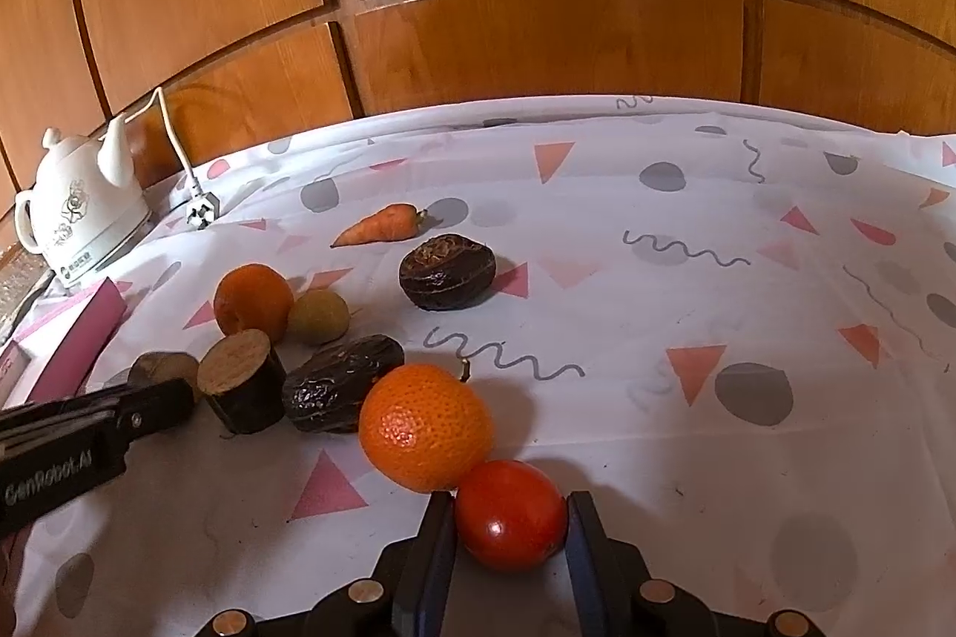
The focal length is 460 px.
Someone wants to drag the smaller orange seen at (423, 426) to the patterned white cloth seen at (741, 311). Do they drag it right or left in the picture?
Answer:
right
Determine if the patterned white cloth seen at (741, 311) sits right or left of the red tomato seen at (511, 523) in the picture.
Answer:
right
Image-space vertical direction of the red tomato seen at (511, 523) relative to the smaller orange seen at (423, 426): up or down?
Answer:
down
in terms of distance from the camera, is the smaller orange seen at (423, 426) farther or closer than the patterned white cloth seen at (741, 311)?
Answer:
closer
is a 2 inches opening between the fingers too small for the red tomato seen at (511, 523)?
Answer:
No.
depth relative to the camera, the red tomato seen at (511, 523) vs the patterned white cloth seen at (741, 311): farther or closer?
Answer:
closer
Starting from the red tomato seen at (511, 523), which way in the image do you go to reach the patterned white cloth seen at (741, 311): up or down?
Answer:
up
